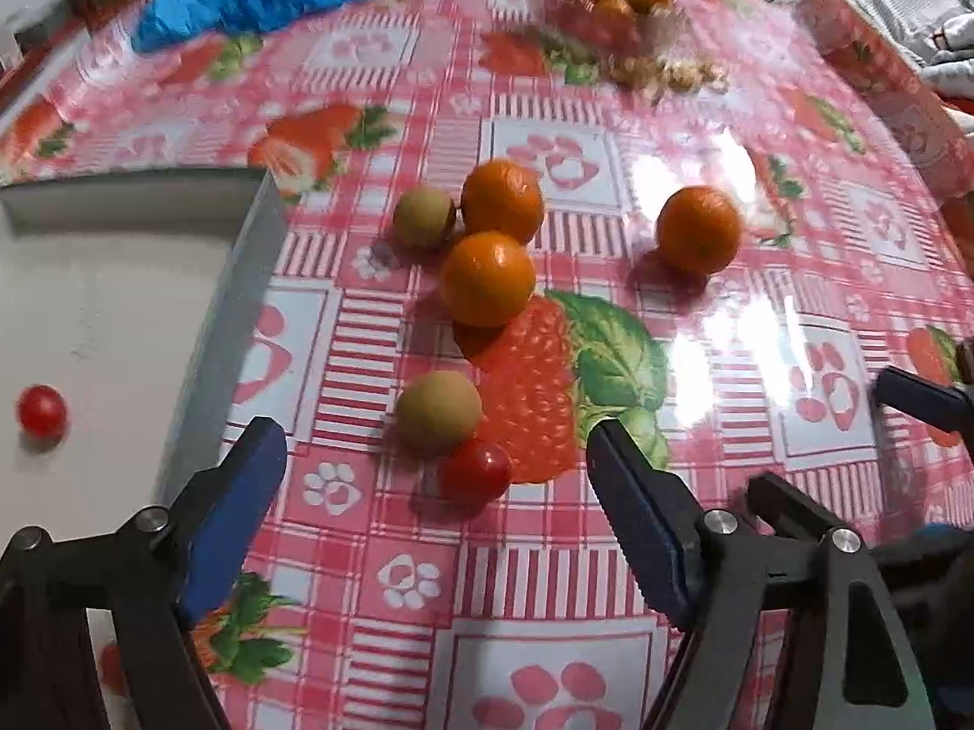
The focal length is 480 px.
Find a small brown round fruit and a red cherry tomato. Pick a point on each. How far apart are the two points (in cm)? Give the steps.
Small brown round fruit: pixel (439, 405), depth ≈ 14.1 cm
Red cherry tomato: pixel (477, 471), depth ≈ 13.4 cm
Difference across the image ≈ 2.2 cm
Depth difference = 14.1 - 13.4 = 0.7 cm
Straight-line distance = sqrt(difference across the image^2 + depth difference^2) = sqrt(2.2^2 + 0.7^2) = 2.3 cm
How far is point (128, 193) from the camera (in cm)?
19.8
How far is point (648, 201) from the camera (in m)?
0.219
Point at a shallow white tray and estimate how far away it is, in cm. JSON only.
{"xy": [118, 290], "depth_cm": 19.0}
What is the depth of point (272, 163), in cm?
24.0
